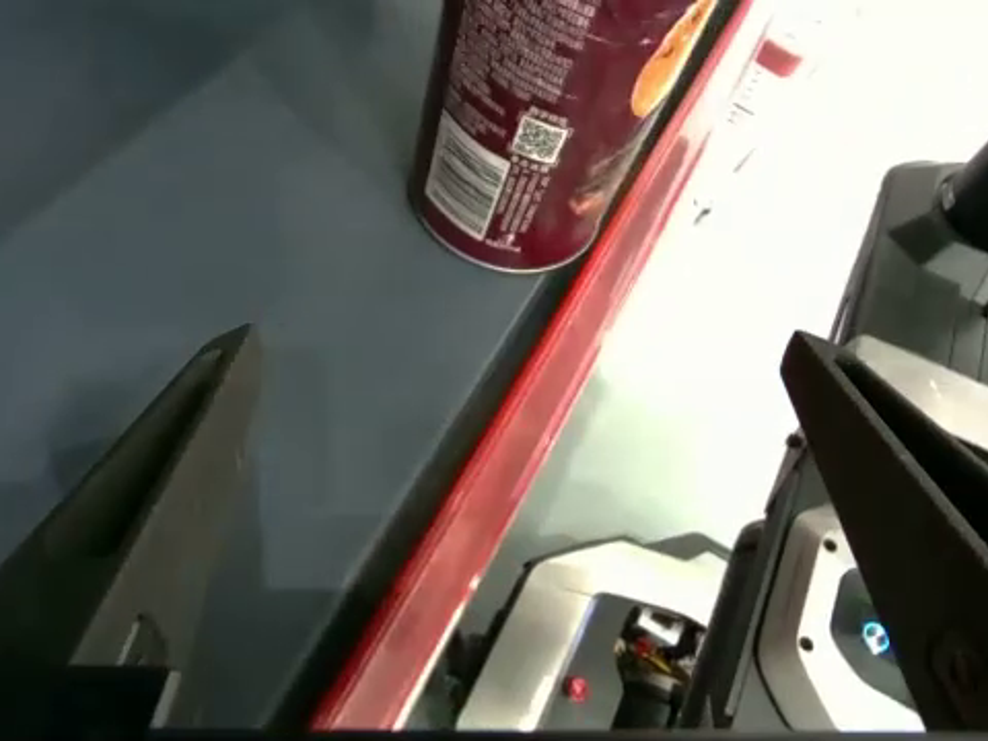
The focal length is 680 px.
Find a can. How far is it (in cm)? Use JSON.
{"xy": [556, 71], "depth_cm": 15.2}
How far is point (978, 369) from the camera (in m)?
0.44
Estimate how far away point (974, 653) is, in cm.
8.2
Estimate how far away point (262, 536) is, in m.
0.17
